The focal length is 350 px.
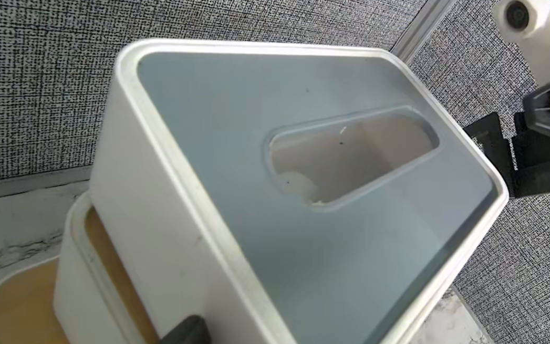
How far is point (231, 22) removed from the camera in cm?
51.0

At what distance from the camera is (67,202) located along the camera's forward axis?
20.15 inches

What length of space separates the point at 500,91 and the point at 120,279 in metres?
0.690

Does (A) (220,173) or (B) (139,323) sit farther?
(B) (139,323)

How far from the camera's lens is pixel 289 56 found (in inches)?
6.01

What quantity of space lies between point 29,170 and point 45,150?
0.106ft

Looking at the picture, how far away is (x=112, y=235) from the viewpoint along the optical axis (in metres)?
0.141

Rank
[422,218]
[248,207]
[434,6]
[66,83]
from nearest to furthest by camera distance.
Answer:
[248,207]
[422,218]
[66,83]
[434,6]

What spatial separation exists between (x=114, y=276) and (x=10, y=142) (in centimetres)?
44.1

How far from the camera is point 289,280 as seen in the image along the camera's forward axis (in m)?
0.098

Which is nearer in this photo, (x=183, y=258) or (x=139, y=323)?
(x=183, y=258)

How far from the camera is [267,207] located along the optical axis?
10.8 centimetres

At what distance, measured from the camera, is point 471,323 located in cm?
65.8

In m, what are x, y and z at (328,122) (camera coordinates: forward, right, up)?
(0.145, 0.022, 0.019)

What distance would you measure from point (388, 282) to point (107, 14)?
43.2 centimetres

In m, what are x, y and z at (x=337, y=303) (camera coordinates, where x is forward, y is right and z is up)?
(0.099, 0.018, -0.034)

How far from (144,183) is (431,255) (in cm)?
9.6

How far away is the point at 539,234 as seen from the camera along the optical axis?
0.593m

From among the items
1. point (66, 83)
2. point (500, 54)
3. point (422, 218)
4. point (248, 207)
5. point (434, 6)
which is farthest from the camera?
point (434, 6)

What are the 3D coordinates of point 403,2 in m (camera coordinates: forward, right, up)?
(0.628, 0.248, 0.312)

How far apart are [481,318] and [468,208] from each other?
743mm

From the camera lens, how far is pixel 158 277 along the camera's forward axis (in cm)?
12.2
